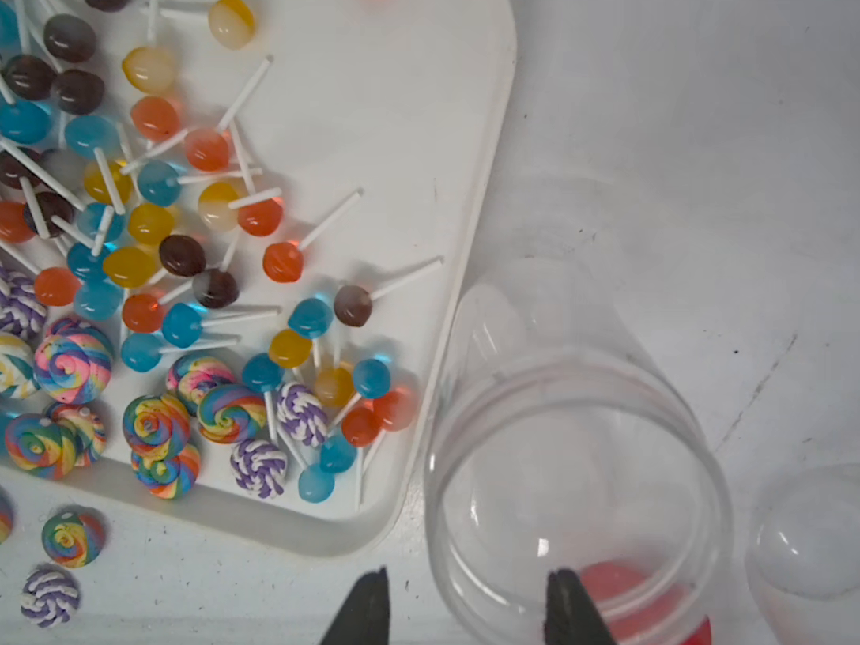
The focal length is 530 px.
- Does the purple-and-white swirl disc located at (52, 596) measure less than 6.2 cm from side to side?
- Yes.
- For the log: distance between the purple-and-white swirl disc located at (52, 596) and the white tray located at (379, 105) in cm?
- 25.3 cm.
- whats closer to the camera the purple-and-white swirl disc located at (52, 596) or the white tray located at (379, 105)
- The white tray.
